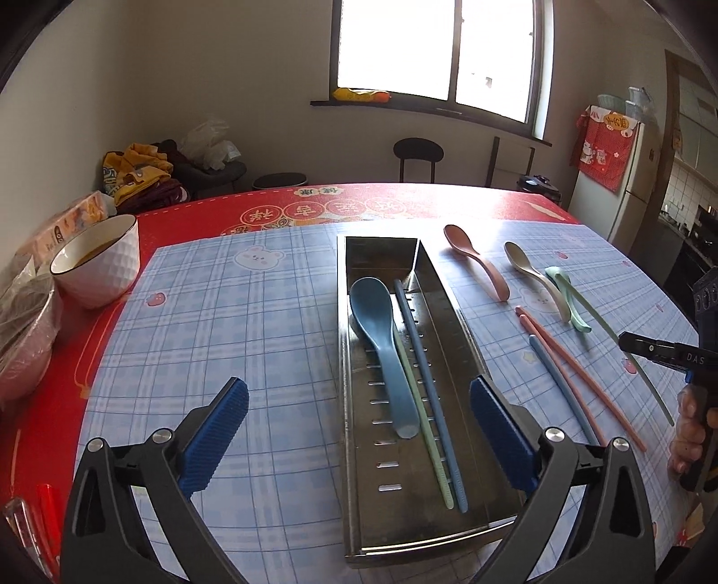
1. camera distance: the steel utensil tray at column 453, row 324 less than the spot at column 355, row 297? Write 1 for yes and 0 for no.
1
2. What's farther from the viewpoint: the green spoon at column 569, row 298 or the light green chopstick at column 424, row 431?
The green spoon
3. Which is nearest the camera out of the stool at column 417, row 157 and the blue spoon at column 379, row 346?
The blue spoon
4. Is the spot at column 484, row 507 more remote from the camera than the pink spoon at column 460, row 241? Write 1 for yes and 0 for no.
0
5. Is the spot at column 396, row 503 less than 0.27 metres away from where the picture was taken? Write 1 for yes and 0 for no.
1
